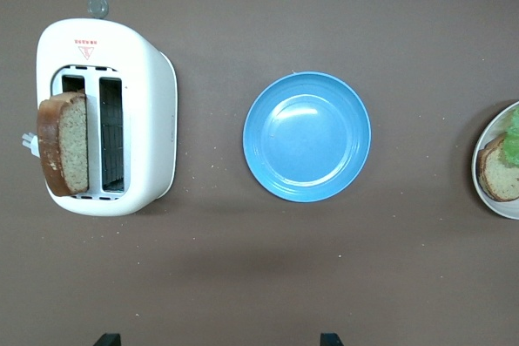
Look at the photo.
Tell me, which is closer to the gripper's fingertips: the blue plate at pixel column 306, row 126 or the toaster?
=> the toaster
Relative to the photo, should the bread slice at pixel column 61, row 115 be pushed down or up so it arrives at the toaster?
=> up
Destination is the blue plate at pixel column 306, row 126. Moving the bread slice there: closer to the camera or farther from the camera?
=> farther
